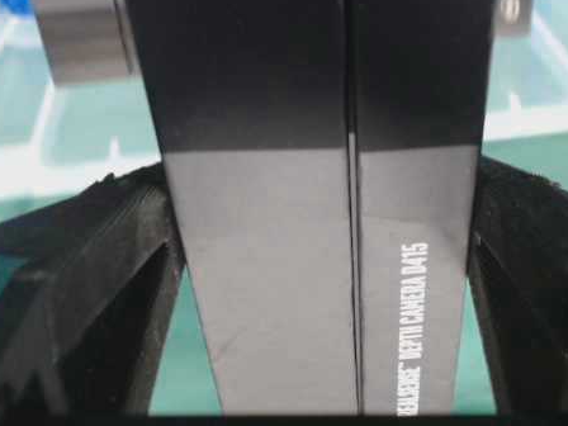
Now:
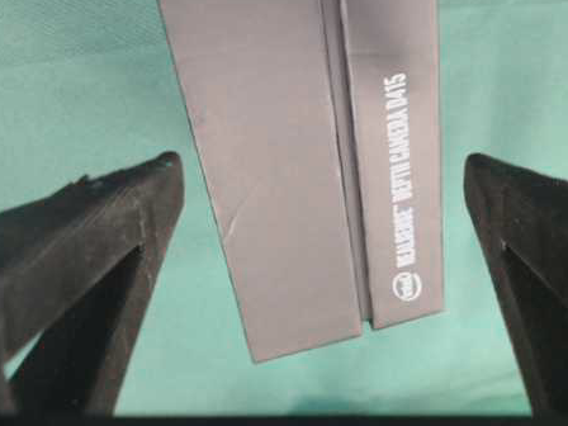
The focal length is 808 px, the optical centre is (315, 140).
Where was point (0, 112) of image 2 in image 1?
hidden
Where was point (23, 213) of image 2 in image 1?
on the gripper
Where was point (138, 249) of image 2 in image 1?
on the gripper
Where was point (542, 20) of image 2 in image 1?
hidden
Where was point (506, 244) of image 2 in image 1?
on the gripper
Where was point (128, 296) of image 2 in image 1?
on the gripper
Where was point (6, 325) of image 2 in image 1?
on the gripper
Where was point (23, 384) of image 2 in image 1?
on the gripper
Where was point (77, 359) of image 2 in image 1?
on the gripper
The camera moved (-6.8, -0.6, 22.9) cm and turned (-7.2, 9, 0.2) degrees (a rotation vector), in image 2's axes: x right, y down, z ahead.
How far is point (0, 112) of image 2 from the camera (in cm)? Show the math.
Same point in image 1: hidden, so can't triangulate
Depth ≈ 25.1 cm
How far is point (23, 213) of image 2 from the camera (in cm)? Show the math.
Same point in image 1: it moves with the camera, so can't triangulate
Depth ≈ 12.8 cm
